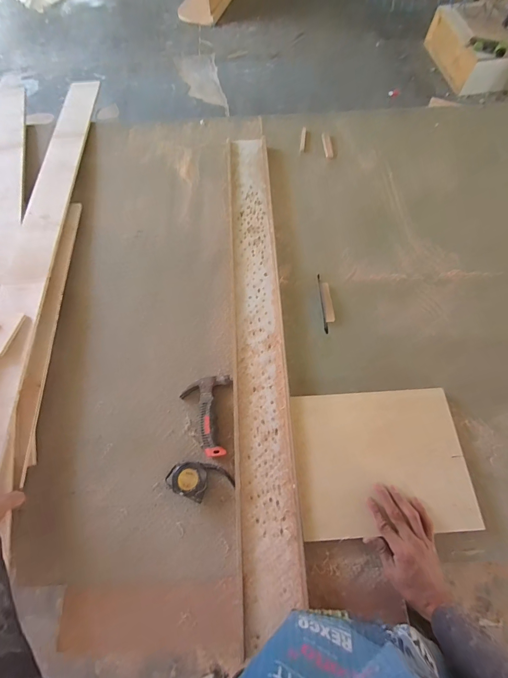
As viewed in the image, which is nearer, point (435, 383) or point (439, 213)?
point (435, 383)

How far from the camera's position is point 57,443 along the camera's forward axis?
60.2 centimetres

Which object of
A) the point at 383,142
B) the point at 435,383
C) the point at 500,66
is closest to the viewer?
the point at 435,383

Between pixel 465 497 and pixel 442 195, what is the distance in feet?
2.464

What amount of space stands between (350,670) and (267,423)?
34.1 centimetres

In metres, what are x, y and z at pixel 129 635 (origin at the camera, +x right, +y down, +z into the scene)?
(-0.200, 0.475, 0.494)

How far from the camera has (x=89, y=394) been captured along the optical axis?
0.645 meters

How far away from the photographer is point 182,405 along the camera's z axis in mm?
637

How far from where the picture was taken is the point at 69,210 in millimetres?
802

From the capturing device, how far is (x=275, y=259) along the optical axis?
74.3 cm

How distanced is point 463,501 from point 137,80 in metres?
2.887

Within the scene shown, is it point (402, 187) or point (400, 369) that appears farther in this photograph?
point (402, 187)

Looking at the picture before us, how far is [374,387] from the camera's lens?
648 mm

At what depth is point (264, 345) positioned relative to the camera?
2.190 feet

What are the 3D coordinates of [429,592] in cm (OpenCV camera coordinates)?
(26.6, 38.4, 46.7)

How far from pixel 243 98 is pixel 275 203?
1.703 meters

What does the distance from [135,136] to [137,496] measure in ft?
3.225

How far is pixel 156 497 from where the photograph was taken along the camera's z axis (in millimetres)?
571

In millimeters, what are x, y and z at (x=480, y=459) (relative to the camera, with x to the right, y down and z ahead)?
(428, 226, 582)

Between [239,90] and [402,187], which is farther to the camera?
[239,90]

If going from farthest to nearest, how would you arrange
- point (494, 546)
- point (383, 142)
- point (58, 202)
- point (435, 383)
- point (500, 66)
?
point (500, 66) > point (383, 142) > point (58, 202) > point (435, 383) > point (494, 546)

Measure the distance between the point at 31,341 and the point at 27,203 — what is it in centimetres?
39.9

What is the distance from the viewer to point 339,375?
0.663 metres
